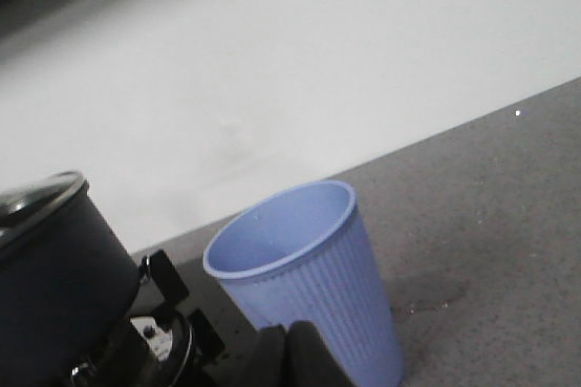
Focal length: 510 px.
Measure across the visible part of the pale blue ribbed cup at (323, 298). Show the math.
True span ~ 6.6 cm
Opposite edges: (250, 321), (381, 281)
Apparent span = sqrt((381 - 250)**2 + (321 - 281)**2) = 137 px
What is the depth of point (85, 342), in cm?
29.7
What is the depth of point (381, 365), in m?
0.254
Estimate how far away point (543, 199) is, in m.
0.357
